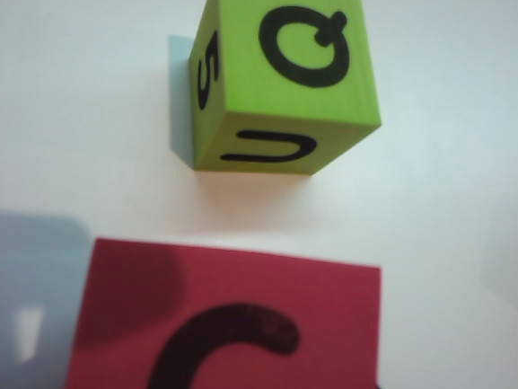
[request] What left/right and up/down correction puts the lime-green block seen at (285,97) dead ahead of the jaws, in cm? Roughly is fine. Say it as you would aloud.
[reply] right: one centimetre / up: four centimetres
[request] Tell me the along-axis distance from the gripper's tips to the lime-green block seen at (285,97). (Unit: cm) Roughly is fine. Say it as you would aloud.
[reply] five centimetres
